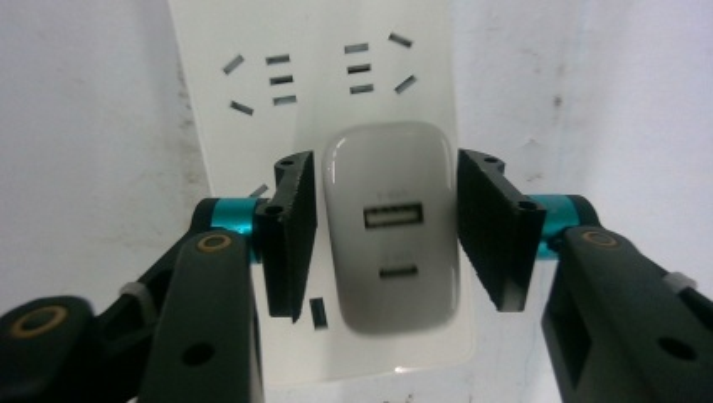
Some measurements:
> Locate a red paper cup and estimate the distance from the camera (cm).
Not found
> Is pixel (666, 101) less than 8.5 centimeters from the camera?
No
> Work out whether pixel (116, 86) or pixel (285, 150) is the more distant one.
Pixel (116, 86)
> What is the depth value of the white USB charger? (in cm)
About 10.2 centimeters
